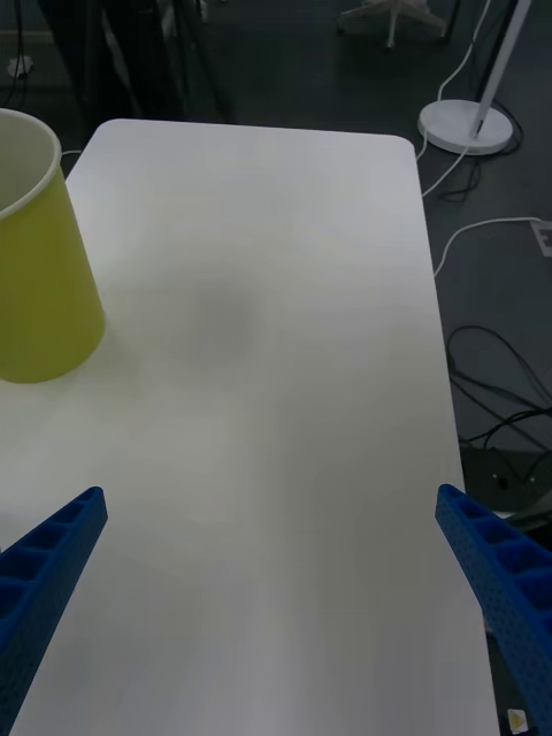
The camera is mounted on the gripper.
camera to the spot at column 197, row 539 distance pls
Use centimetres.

43.3

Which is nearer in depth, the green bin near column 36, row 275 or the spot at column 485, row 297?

green bin near column 36, row 275

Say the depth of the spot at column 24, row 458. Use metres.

0.486

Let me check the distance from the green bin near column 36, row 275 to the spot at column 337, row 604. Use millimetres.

405

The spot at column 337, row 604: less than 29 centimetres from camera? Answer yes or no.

No

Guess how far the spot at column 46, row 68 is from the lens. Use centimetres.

287.7

